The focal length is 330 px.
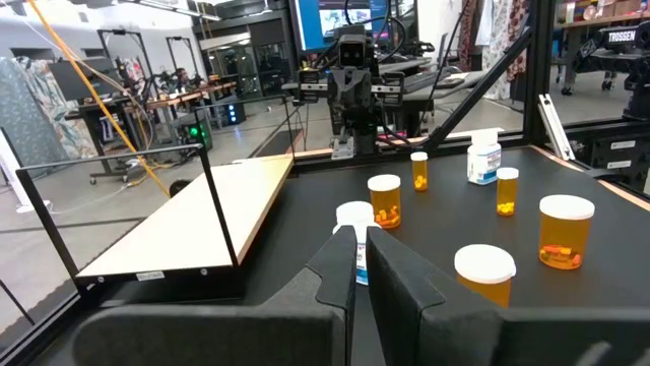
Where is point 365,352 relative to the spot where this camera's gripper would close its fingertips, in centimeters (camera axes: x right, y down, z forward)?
(2.2, 12.3, 17.2)

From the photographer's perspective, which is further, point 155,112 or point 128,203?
point 155,112

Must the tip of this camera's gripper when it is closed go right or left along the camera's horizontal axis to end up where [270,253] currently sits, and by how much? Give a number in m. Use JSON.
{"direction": "left", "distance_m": 0.089}

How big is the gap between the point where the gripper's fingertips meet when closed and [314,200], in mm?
485

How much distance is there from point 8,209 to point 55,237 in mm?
4566

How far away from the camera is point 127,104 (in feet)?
13.574

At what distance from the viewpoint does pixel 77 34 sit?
4181mm

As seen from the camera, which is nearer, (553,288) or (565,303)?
(565,303)

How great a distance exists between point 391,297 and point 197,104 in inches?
214.89

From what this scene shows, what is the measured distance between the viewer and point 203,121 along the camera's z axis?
4.875 metres

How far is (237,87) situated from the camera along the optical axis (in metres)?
5.022

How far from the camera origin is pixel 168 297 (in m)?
0.384

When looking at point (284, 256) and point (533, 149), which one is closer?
point (284, 256)

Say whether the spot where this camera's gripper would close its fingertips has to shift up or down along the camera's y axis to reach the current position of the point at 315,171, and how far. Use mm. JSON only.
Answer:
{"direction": "up", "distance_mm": 53}

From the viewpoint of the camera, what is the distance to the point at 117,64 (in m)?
4.193

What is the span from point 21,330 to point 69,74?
428.4 centimetres

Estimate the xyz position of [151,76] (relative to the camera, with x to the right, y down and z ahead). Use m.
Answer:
(-2.339, -1.457, 4.341)

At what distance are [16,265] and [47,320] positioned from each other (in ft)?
9.479

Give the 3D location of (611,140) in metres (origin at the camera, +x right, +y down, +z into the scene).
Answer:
(0.587, -0.094, 0.672)

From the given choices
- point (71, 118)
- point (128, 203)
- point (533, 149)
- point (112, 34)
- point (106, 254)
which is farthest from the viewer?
point (112, 34)

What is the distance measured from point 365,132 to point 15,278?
278.5cm

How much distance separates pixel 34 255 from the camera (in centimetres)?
250.9

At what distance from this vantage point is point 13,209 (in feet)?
11.728

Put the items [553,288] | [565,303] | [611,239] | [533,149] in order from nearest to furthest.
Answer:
[565,303] < [553,288] < [611,239] < [533,149]

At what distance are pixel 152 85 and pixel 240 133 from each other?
4.466 feet

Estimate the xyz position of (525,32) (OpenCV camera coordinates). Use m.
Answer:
(0.382, -0.298, 0.629)

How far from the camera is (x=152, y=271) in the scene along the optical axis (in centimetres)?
36.7
